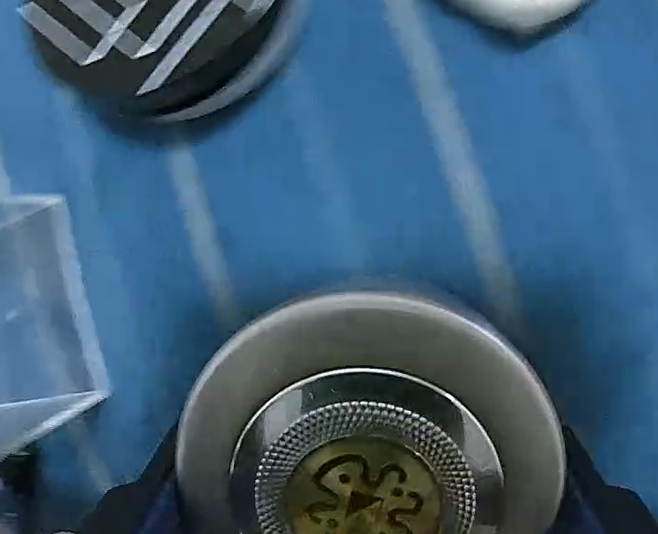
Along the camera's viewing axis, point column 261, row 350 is 85 mm out.
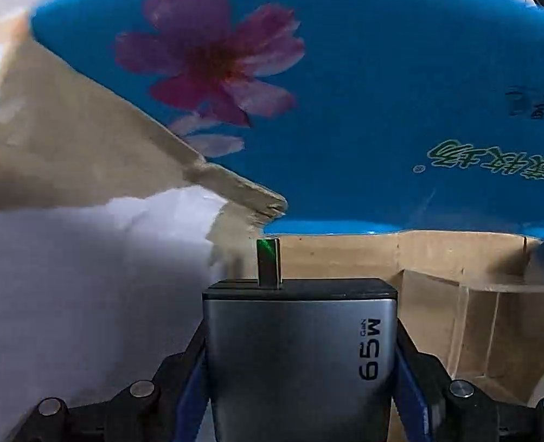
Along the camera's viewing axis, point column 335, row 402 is 87 mm out.
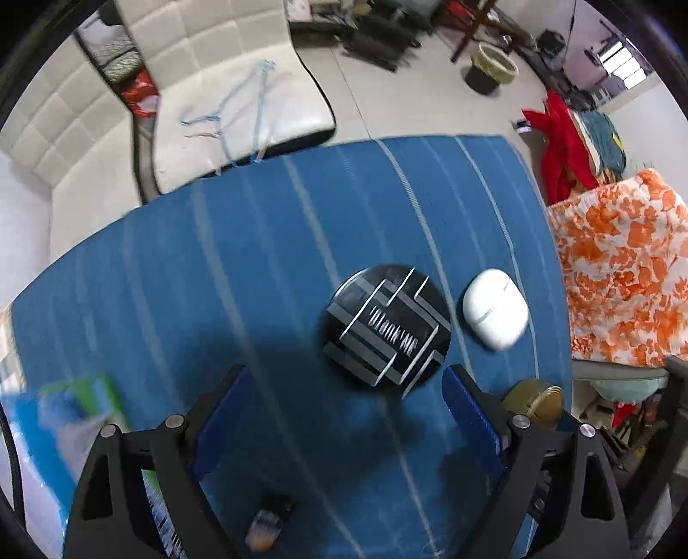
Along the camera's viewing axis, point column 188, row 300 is 149 mm out.
